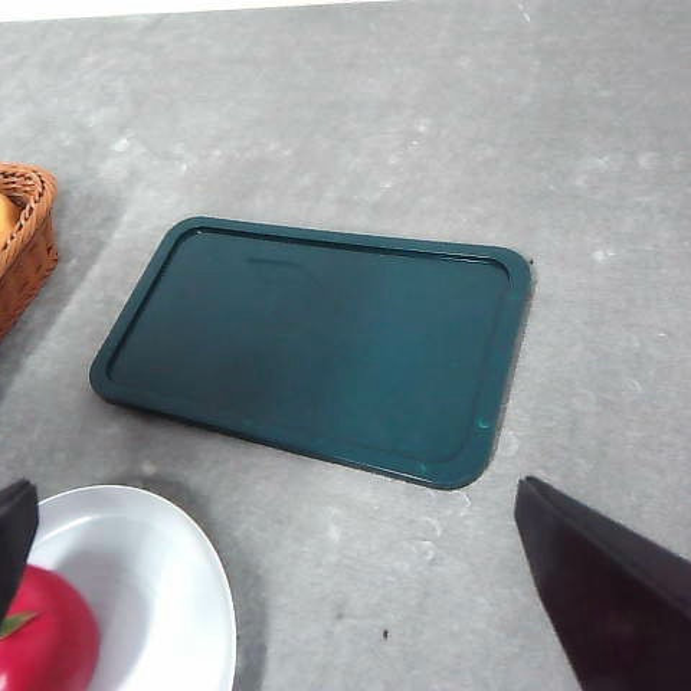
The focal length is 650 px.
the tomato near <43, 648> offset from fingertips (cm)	10.8 left, 16.9 down, 12.6 forward
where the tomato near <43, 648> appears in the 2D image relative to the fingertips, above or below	below
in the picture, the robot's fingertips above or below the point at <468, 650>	above
